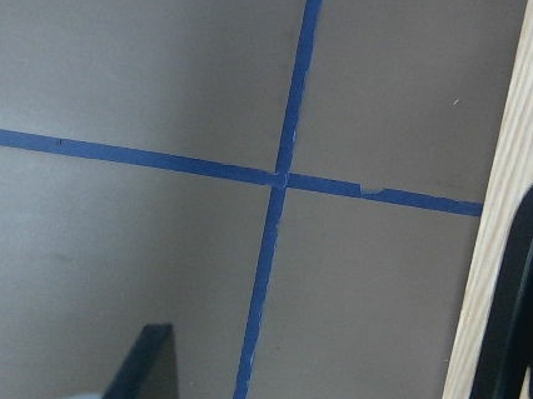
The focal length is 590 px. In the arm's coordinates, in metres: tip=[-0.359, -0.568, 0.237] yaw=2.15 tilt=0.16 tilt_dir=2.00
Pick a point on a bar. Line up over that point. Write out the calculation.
Bar: at (523, 310)
Where the gripper would land: (278, 177)
Error right in the image ≈ 0.035 m
Error up in the image ≈ 0.018 m (measured parallel to the ground, though from here the point appears below the landing spot)
Image right, in the arm's axes = (cos(yaw), sin(yaw)) = (cos(2.15), sin(2.15)) = (-0.547, 0.837)
Image up, in the arm's axes = (-sin(yaw), cos(yaw)) = (-0.837, -0.547)
Move = error right · image right + error up · image up = 0.035 · (-0.547, 0.837) + 0.018 · (-0.837, -0.547) = (-0.034, 0.019) m
Target = tip + move = (-0.359, -0.568) + (-0.034, 0.019) = (-0.393, -0.549) m
Length of the move = √((-0.034)² + 0.019²) = 0.039 m
Already lined up (within 0.02 m)? 0.039 ≥ 0.02, so no
